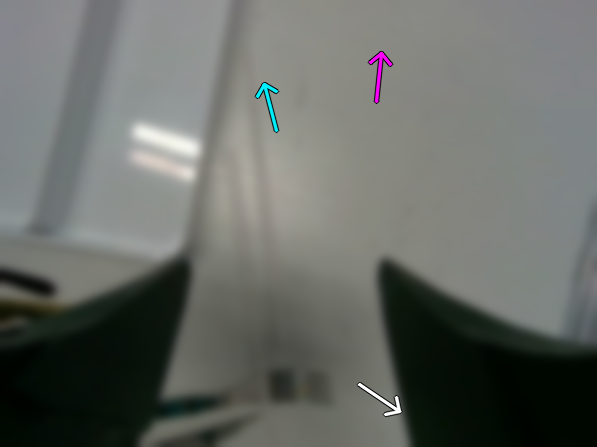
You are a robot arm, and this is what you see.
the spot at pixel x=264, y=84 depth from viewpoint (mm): 282
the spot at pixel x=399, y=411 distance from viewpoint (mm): 301
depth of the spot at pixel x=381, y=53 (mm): 294
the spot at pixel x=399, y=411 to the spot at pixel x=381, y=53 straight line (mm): 294
